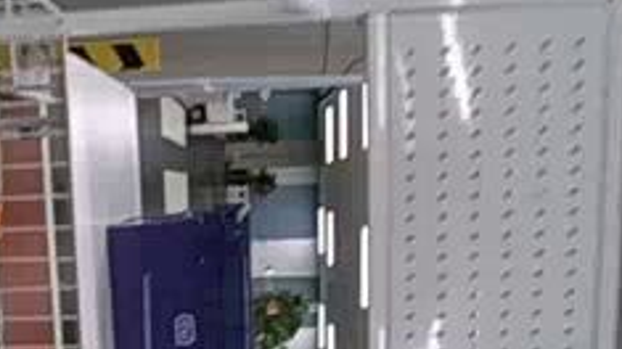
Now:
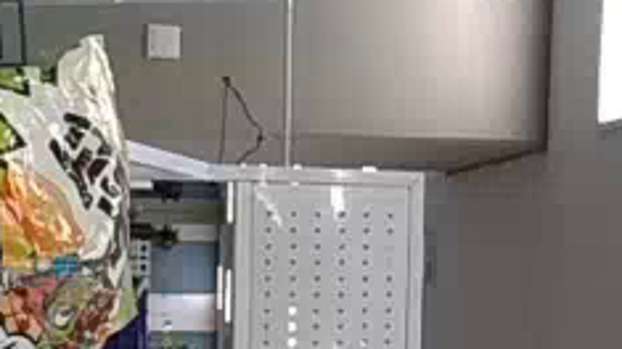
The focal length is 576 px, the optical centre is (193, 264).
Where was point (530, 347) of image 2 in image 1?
out of view
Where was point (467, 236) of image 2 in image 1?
hidden
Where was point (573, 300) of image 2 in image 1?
out of view
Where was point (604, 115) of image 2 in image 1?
out of view
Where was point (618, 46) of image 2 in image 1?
out of view
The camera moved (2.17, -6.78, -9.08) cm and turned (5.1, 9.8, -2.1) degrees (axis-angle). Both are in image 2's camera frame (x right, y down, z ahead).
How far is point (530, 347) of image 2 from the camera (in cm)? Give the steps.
Match in image 1: out of view, so can't triangulate
Estimated depth ~ 232.8 cm
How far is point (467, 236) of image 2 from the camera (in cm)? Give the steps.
Match in image 1: hidden, so can't triangulate
Estimated depth ~ 283.3 cm
